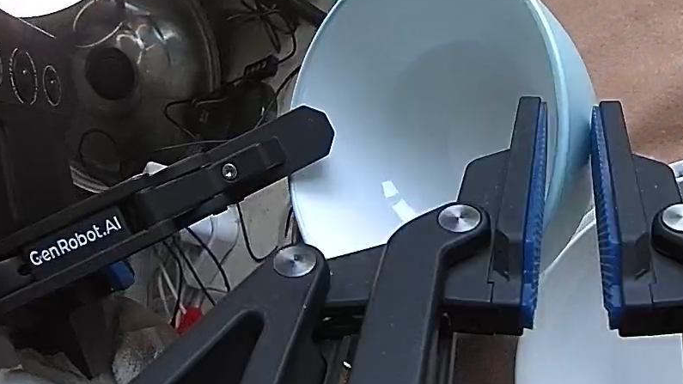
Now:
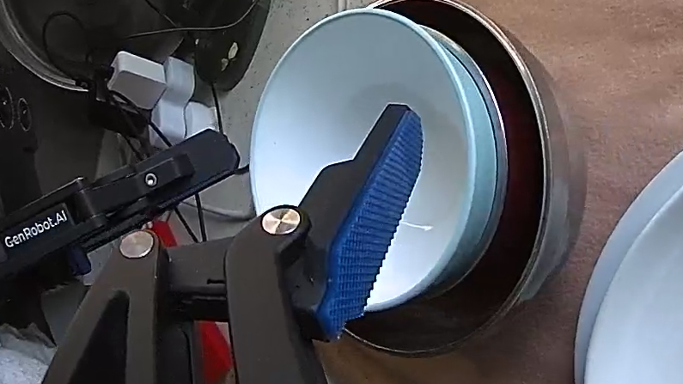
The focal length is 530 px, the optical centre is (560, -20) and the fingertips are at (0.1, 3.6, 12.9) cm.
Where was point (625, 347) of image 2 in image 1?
[544, 365]
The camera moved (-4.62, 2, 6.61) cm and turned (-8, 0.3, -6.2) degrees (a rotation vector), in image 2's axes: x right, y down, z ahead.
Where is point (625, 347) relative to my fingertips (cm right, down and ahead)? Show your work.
Same point in image 1: (544, 365)
Lens distortion: too large to triangulate
Estimated depth ≈ 14.1 cm
Right of the camera ≈ 2.1 cm
Down from the camera ≈ 11.9 cm
Offset = (right, down, depth) - fingertips = (2.1, 11.9, 14.1) - (0.1, 3.6, 12.9) = (2.0, 8.3, 1.2) cm
Between the fingers? no
